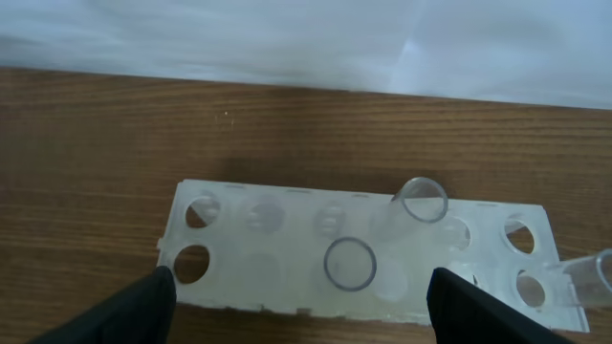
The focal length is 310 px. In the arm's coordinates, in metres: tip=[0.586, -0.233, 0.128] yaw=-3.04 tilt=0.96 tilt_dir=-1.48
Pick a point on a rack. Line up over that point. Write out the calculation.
Rack: at (288, 249)
Going straight down, the gripper lands at: (298, 301)
Error right in the picture ≈ -0.005 m
Error up in the picture ≈ 0.022 m
Picture right, in the arm's axes = (cos(yaw), sin(yaw)) = (cos(-3.04), sin(-3.04)) = (-0.995, -0.101)
Picture up, in the arm's axes = (-sin(yaw), cos(yaw)) = (0.101, -0.995)
Move = error right · picture right + error up · picture up = -0.005 · (-0.995, -0.101) + 0.022 · (0.101, -0.995) = (0.007, -0.021) m
Goal = tip + move = (0.586, -0.233) + (0.007, -0.021) = (0.593, -0.254) m
Distance to move = √(0.007² + (-0.021)²) = 0.022 m
Lined up to begin with (within 0.02 m)? 0.022 ≥ 0.02, so no
